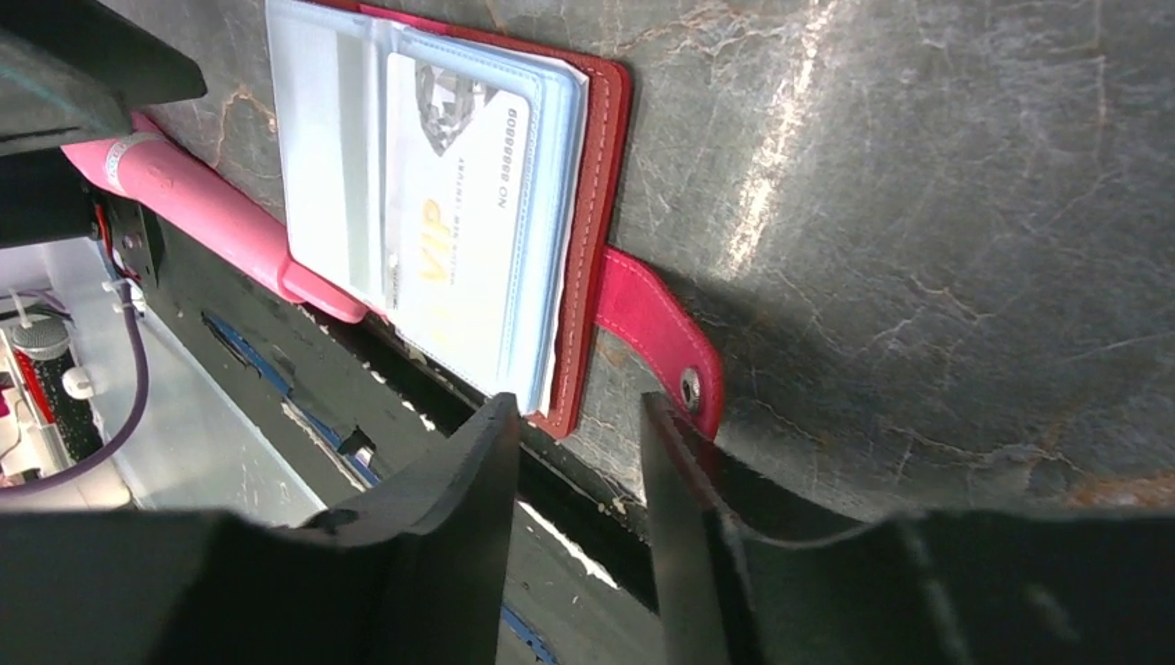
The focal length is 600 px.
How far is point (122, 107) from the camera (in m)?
0.18
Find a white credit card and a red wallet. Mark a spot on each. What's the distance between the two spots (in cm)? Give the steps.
White credit card: at (459, 121), depth: about 15.6 cm
Red wallet: at (618, 298), depth: about 15.0 cm
Difference across the image: about 6.2 cm
Depth difference = 15.6 - 15.0 = 0.6 cm
Straight-line distance = sqrt(difference across the image^2 + depth difference^2) = sqrt(6.2^2 + 0.6^2) = 6.2 cm
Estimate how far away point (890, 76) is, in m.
0.10
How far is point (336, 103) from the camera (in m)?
0.19
